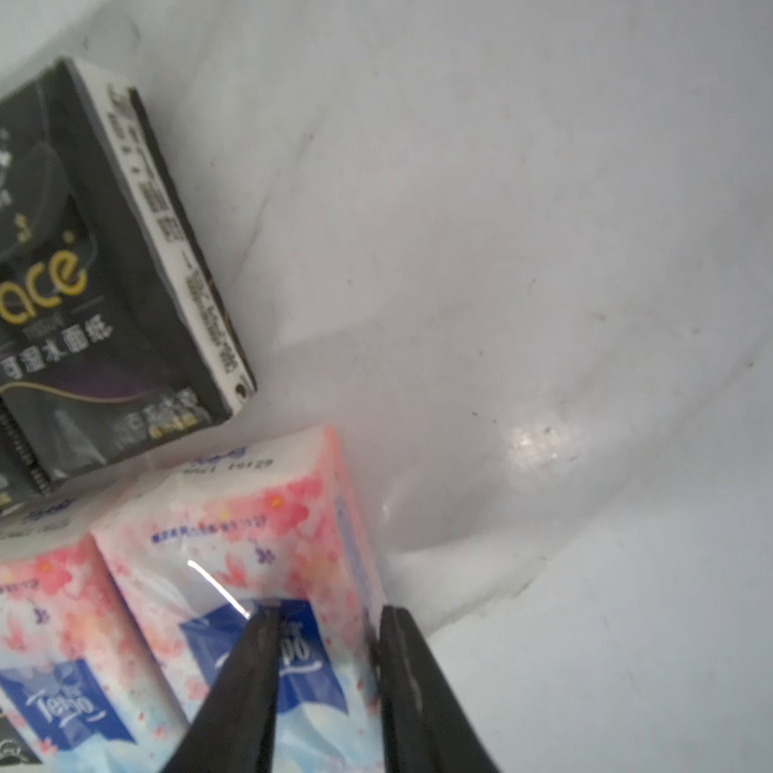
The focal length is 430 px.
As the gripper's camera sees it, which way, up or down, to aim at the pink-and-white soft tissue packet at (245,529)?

up

